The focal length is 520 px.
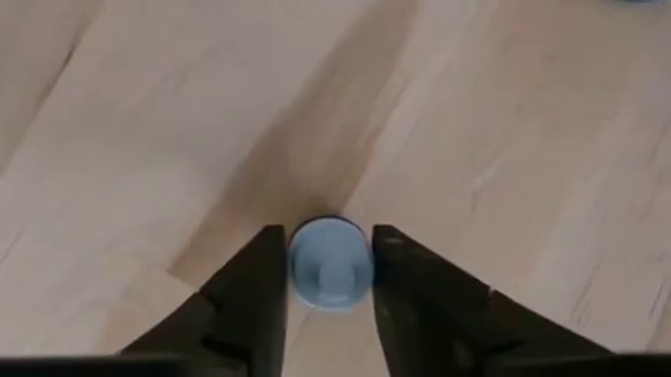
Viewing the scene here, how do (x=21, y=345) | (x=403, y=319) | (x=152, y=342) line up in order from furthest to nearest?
(x=21, y=345) > (x=403, y=319) > (x=152, y=342)

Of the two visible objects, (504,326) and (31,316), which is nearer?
(504,326)

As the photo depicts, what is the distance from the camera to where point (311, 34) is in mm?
137

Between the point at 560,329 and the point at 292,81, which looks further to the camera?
the point at 292,81

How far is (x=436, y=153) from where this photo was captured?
0.453 feet

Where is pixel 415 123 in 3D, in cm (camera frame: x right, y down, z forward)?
(2.0, -1.7, 13.8)

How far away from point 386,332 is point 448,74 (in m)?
0.073

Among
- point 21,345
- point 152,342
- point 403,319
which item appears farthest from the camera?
point 21,345

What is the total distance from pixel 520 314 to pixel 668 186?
9.7 centimetres

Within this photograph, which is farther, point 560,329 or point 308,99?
point 308,99

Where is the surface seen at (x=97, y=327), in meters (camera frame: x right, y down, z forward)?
(-0.063, 0.036, 0.133)

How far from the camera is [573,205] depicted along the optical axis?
14.1 cm

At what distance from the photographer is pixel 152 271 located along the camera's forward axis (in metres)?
0.134

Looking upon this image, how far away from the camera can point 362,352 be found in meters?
0.136

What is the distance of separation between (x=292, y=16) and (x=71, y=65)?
6.2 cm

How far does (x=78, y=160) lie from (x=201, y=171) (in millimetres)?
34

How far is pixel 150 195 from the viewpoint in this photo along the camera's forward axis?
135mm

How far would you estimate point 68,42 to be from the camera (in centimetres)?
13.4

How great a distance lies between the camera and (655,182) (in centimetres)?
14.3

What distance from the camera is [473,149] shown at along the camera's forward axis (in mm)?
139

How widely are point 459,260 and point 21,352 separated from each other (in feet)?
0.381

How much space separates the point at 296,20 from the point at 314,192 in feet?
0.151

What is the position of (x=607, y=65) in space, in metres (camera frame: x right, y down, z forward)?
(0.071, -0.033, 0.143)
